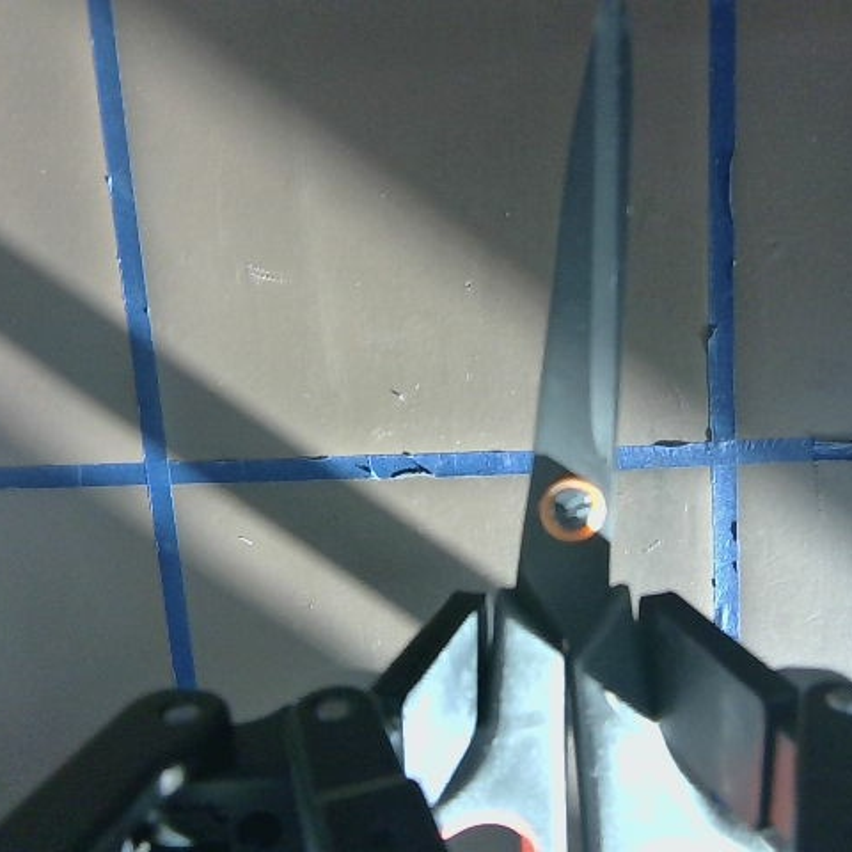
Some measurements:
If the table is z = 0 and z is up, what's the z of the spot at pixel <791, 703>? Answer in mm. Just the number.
232
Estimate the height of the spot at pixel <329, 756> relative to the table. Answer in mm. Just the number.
248
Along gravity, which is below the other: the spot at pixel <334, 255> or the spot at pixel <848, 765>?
spot at pixel <334, 255>
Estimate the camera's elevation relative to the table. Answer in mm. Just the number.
331
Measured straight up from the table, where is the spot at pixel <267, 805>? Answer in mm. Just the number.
245
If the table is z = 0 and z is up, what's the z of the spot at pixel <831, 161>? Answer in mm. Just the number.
0
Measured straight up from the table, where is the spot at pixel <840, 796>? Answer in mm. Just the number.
253
